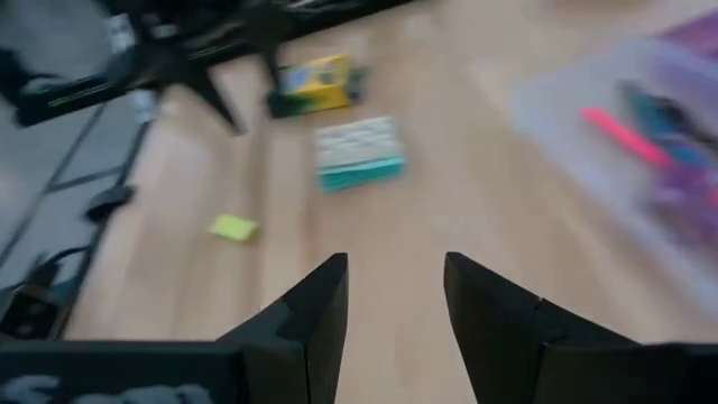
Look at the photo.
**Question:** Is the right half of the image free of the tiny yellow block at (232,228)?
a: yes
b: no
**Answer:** a

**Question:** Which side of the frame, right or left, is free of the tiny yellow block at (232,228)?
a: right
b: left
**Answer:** a

